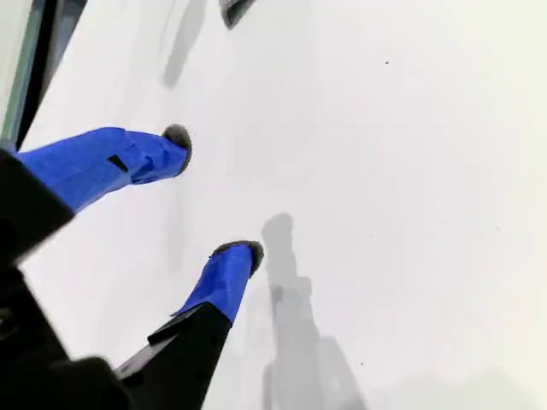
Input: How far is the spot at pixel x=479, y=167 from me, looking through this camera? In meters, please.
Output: 0.107 m
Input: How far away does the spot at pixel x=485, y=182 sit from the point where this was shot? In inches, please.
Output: 4.2 in
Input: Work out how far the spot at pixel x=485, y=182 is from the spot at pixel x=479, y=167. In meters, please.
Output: 0.004 m
